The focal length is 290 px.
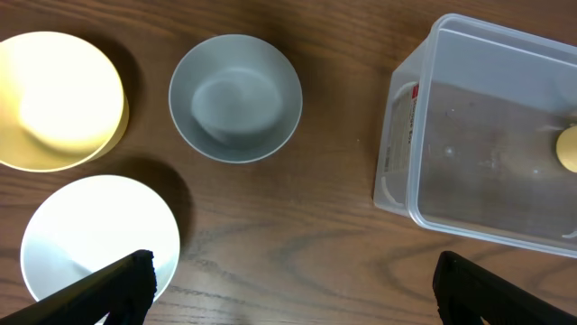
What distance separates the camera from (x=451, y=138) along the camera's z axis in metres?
0.345

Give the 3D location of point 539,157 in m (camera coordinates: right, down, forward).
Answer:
(0.311, -0.007, 0.361)

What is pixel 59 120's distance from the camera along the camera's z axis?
0.283m

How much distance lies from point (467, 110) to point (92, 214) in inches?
16.72

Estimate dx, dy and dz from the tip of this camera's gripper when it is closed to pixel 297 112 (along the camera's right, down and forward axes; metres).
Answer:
(0.007, -0.082, 0.185)

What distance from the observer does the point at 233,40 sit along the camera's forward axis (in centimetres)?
27.3

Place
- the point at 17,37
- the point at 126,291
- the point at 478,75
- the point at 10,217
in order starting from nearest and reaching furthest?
the point at 126,291, the point at 17,37, the point at 10,217, the point at 478,75

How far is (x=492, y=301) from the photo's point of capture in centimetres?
6.8

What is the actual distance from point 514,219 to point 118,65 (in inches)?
18.85

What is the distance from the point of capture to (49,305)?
0.061 m

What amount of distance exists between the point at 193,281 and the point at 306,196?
5.59 inches

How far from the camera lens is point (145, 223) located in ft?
0.934

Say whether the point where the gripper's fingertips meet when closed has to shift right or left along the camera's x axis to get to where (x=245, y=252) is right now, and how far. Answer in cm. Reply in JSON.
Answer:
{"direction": "left", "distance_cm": 4.5}

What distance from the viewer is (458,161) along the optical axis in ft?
1.129

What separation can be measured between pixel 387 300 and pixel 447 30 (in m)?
0.275

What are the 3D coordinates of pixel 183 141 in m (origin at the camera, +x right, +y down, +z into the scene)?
(-0.109, -0.022, 0.300)

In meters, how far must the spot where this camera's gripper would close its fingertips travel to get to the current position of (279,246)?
0.216

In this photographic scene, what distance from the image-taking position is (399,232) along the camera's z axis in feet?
1.069

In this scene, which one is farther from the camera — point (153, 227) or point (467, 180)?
point (467, 180)

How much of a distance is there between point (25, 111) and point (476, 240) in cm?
49.6

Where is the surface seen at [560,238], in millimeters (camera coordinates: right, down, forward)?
(332, 93, 356)

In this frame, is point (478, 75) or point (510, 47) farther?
point (478, 75)

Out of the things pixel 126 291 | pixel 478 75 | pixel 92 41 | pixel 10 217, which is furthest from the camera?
pixel 478 75

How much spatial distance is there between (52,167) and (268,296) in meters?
0.229

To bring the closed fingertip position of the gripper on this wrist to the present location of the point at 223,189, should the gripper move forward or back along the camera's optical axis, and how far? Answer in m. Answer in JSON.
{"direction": "forward", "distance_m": 0.206}

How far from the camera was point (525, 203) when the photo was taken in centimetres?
35.3

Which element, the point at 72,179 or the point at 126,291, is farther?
the point at 72,179
